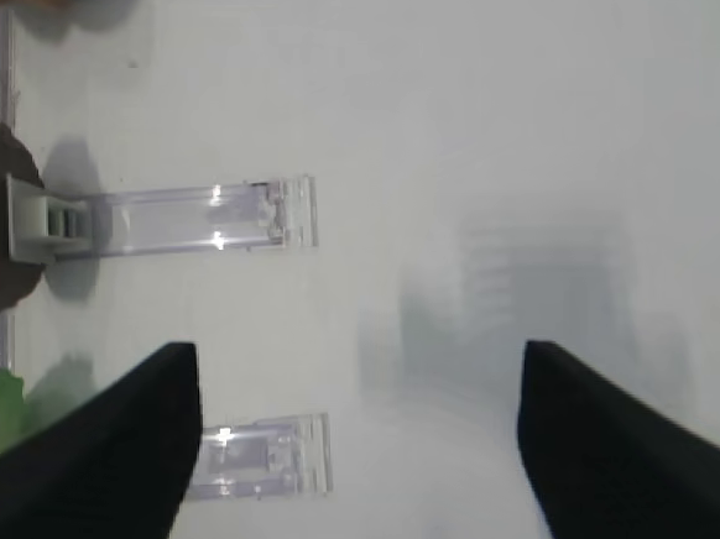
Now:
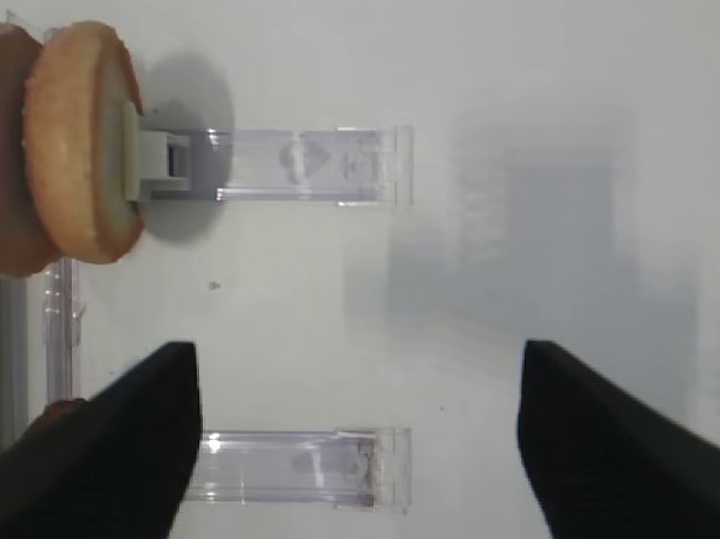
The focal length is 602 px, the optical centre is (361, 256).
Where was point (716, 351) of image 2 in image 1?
[588, 88]
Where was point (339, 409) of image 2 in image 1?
[252, 166]
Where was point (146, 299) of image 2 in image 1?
[74, 79]
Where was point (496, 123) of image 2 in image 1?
out of view
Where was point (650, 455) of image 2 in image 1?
on the gripper
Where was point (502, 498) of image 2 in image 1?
[407, 237]
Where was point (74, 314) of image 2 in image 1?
[11, 96]
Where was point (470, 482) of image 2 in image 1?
[376, 225]
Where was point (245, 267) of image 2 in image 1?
[162, 45]
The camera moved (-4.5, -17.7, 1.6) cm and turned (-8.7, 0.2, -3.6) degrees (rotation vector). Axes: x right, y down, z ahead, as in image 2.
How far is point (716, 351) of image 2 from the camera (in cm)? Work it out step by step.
Same point in image 1: (588, 88)
Lens distortion: small
Corrected for the turn = (588, 88) rotated by (8.7, -0.2, 3.6) degrees = (612, 0)
Disparity in y = 0 - 351 = -351 px
Pixels from centre = 0 - 256 = -256 px
Depth = (focal length * move down - pixels from centre * move ahead) / disparity = (602 * (-17.7) - (-256) * 1.6) / (-351) = (-10655.4 - (-409.6)) / (-351) = -10245.8 / (-351) = 29.2 cm
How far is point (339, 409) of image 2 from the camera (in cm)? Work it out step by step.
Same point in image 1: (252, 166)
Lens distortion: small
Corrected for the turn = (252, 166) rotated by (8.7, -0.2, 3.6) degrees = (255, 62)
Disparity in y = 62 - 409 = -347 px
Pixels from centre = 62 - 256 = -194 px
Depth = (focal length * move down - pixels from centre * move ahead) / disparity = (602 * (-17.7) - (-194) * 1.6) / (-347) = (-10655.4 - (-310.4)) / (-347) = -10345 / (-347) = 29.8 cm
